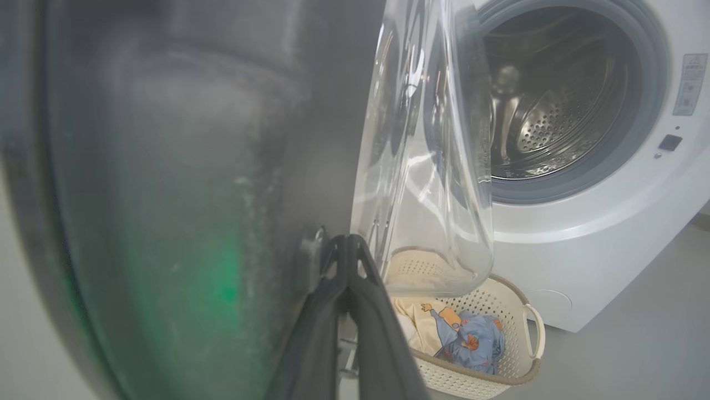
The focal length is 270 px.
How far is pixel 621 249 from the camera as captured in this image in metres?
0.458

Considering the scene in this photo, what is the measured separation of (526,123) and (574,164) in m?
0.102

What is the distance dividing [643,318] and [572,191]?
51.0 cm

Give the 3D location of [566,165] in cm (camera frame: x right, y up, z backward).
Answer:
(35.7, 4.3, -45.4)

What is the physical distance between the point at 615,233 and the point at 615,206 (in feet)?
0.155

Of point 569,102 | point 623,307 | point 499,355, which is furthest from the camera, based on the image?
point 623,307

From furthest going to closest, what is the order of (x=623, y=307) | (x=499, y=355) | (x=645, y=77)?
(x=623, y=307) > (x=499, y=355) > (x=645, y=77)

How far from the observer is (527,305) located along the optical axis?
0.506m

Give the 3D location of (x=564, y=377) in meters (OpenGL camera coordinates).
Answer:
(0.427, -0.376, -0.533)

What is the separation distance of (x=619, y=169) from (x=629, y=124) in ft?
0.242

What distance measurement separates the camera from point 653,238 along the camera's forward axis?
0.429m

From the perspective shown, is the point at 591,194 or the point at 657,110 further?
the point at 591,194

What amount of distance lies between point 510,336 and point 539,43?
0.512 m

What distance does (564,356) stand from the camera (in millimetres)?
567

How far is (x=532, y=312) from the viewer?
0.492 metres

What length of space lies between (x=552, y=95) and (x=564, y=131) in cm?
6.6

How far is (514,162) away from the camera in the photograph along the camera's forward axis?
0.496m

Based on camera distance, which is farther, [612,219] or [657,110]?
[612,219]

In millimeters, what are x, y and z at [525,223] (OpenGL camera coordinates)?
(325, -61, -515)

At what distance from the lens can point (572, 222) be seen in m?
0.480

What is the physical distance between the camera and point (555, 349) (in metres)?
0.581

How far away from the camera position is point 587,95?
1.306 ft
